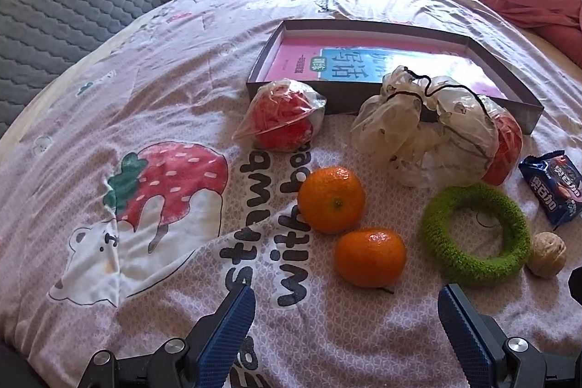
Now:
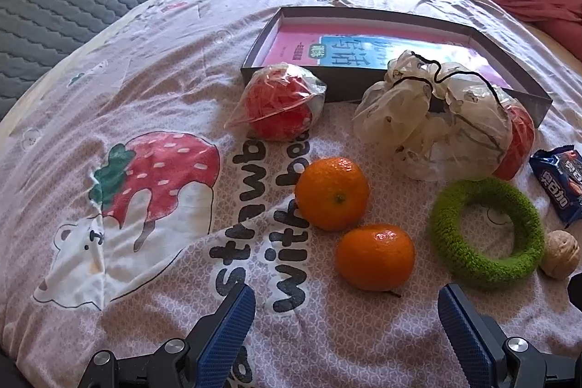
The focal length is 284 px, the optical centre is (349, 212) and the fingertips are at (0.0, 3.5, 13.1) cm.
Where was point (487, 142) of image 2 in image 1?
[474, 151]
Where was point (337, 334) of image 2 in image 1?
[335, 326]
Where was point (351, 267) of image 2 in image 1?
[347, 266]
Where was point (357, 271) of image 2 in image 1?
[353, 270]
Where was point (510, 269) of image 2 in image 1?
[495, 268]
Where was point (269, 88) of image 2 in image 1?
[273, 103]
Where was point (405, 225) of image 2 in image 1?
[399, 228]
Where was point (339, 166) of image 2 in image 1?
[337, 175]
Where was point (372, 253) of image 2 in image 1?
[366, 253]
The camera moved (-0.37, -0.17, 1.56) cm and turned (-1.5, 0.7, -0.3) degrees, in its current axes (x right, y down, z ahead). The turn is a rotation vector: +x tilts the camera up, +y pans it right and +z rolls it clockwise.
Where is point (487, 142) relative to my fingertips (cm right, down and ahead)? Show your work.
In image 1: (474, 151)
Lens distortion: too large to triangulate
Depth by eye ≈ 15.0 cm
Right of the camera ≈ 8.1 cm
Down from the camera ≈ -4.1 cm
Offset = (right, down, depth) - fingertips = (8.1, -4.1, 15.0) - (0.0, 3.5, 13.1) = (8.1, -7.6, 1.9) cm
If I closed now, would that point be between the fingertips? no
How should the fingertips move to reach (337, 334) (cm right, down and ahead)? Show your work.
In image 1: (335, 326)
Lens distortion: small
Corrected for the turn = (335, 326) rotated by (1.5, -0.7, 0.3) degrees = (331, 317)
Shift in y = 317 - 334 = -17 px
Pixels from centre = 317 - 212 = 105 px
Depth = (focal length * move down - pixels from centre * move ahead) / shift = (284 * (-0.17) - 105 * 1.56) / (-17) = (-48.28 - 163.8) / (-17) = -212.08 / (-17) = 12.5 cm
Right of the camera ≈ -0.6 cm
Down from the camera ≈ 5.8 cm
Offset = (right, down, depth) - fingertips = (-0.6, 5.8, 12.5) - (0.0, 3.5, 13.1) = (-0.6, 2.3, -0.6) cm
If I closed now, would that point be between the fingertips? no
